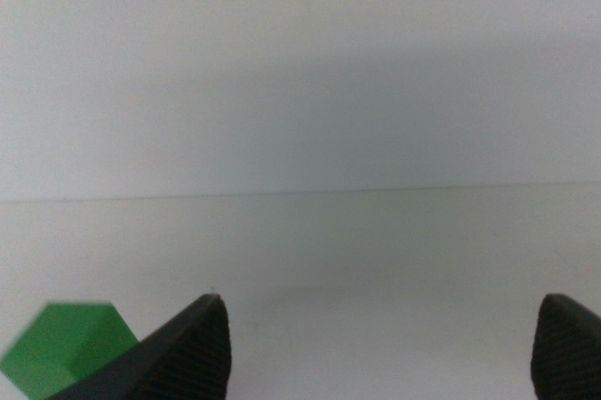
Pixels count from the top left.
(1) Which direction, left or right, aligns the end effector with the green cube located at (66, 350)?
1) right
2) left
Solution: 2) left
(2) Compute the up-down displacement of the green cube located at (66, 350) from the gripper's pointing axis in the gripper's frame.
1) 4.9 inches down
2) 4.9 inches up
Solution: 1) 4.9 inches down
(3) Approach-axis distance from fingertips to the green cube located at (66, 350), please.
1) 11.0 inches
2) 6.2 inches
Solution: 2) 6.2 inches
